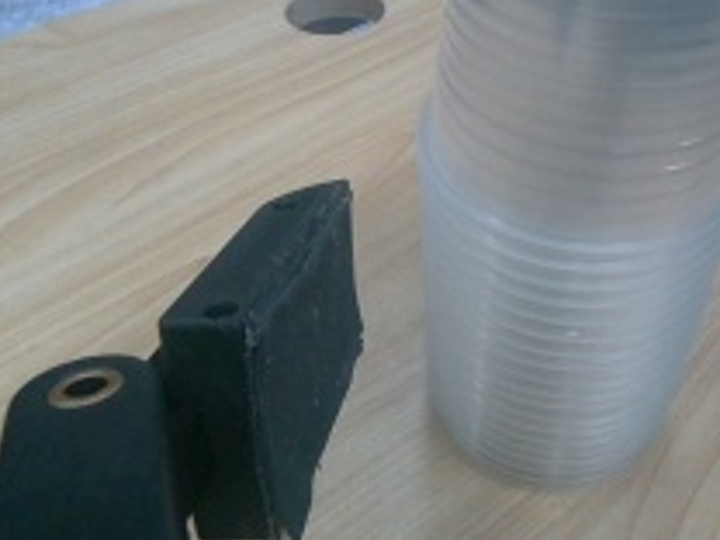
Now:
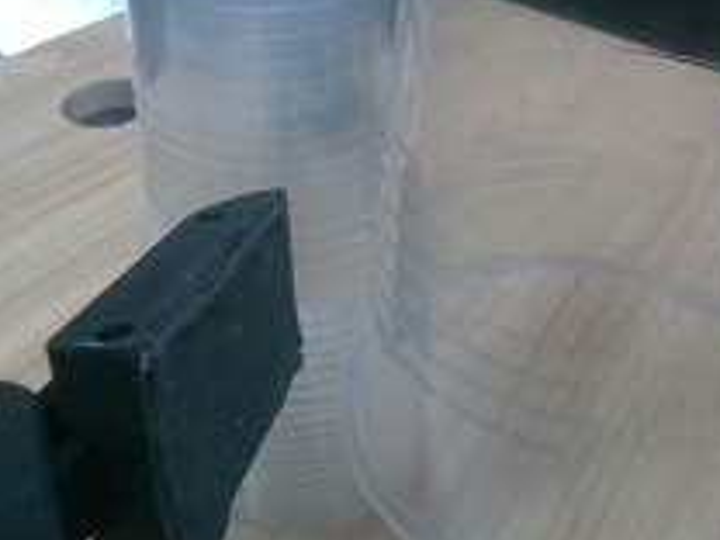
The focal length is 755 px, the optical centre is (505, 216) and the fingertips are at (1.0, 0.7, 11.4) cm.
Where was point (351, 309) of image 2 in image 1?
[654, 245]
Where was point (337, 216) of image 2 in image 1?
[658, 133]
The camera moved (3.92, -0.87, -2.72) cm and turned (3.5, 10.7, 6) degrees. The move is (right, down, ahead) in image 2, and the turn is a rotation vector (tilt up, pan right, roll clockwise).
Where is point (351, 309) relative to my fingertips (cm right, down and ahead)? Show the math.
Match in image 1: (654, 245)
Lens distortion: small
With the camera's turn undone = (654, 245) rotated by (-3.5, -10.7, -6) degrees = (516, 282)
Disparity in x = 516 − 351 = 165 px
Pixels from centre = 516 − 505 = 11 px
Depth = (focal length × move right − pixels from centre × move ahead) ÷ disparity = (755 × 3.92 − 11 × (-2.72)) ÷ 165 = (2959.6 − (-29.92)) ÷ 165 = 2989.52 ÷ 165 = 18.1 cm
Right of the camera = (x − centre x) × depth ÷ focal length = (351 − 505) × 18.1 ÷ 755 = -3.7 cm
Down from the camera = (y − centre y) × depth ÷ focal length = (309 − 216) × 18.1 ÷ 755 = 2.2 cm
From the fingertips = (right, down, depth) − fingertips = (-3.7, 2.2, 18.1) − (1.0, 0.7, 11.4) = (-4.7, 1.5, 6.7) cm
If I closed now, would that point be between the fingertips? no
